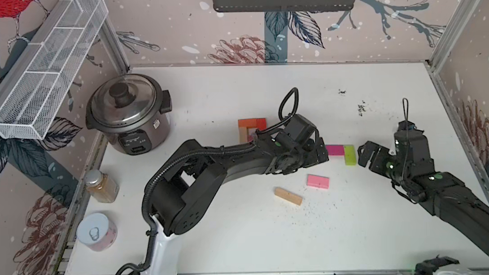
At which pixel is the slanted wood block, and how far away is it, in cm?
(281, 193), 90.6 cm
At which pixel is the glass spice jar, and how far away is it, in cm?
(100, 185), 84.3 cm
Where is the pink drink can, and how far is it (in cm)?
(95, 230), 80.1 cm
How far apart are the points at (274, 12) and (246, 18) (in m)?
0.10
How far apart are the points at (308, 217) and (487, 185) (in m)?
0.56
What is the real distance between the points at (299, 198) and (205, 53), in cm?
65.3
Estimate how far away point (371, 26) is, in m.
1.16
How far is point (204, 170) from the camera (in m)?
0.55
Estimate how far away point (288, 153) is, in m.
0.71
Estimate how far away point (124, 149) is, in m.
0.94
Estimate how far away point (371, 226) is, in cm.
86.5
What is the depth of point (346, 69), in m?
1.27
